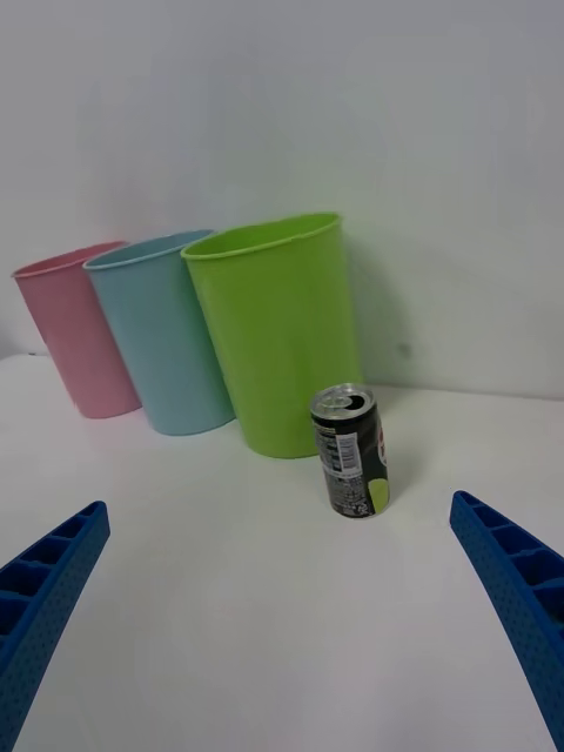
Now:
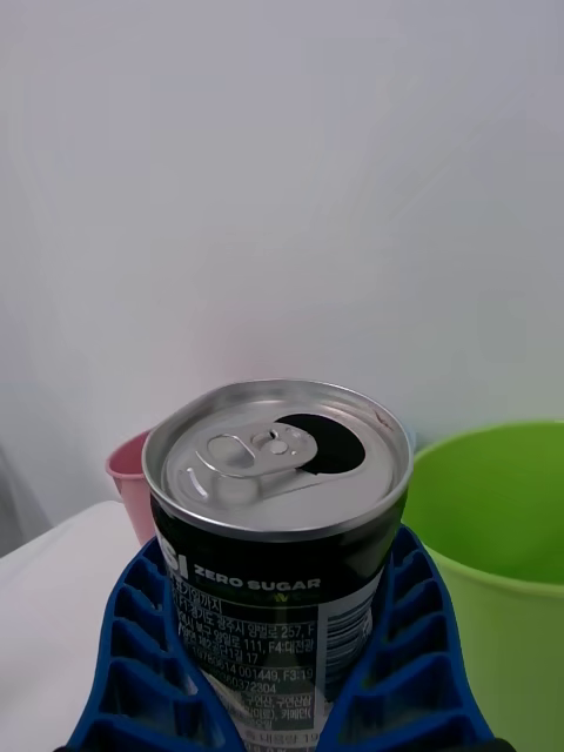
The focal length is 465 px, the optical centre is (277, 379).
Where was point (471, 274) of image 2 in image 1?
[249, 123]
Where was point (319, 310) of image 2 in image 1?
[164, 156]
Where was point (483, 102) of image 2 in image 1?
[244, 1]
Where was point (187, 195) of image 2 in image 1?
[61, 61]
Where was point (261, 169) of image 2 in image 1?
[115, 41]
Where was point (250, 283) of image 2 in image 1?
[116, 138]
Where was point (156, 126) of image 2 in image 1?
out of view
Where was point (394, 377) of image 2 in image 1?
[214, 203]
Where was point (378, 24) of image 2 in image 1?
out of view
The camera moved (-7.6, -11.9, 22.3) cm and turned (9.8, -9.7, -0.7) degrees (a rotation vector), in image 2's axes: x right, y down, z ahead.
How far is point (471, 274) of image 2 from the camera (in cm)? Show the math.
In image 1: (249, 123)
Lens distortion: small
Corrected for the turn = (249, 123) rotated by (-9.8, 9.7, 0.7) degrees = (330, 218)
Parallax in x = 330 - 471 = -141 px
Pixels from centre = 330 - 277 = 53 px
Depth = (focal length * move right - pixels from centre * move ahead) / parallax = (465 * (-7.6) - 53 * 22.3) / (-141) = (-3534 - 1181.9) / (-141) = -4715.9 / (-141) = 33.4 cm
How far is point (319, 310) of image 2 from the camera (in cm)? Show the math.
In image 1: (164, 156)
Lens distortion: small
Corrected for the turn = (164, 156) rotated by (-9.8, 9.7, 0.7) degrees = (251, 251)
Parallax in x = 251 - 319 = -68 px
Pixels from centre = 251 - 277 = -26 px
Depth = (focal length * move right - pixels from centre * move ahead) / parallax = (465 * (-7.6) - (-26) * 22.3) / (-68) = (-3534 - (-579.8)) / (-68) = -2954.2 / (-68) = 43.4 cm
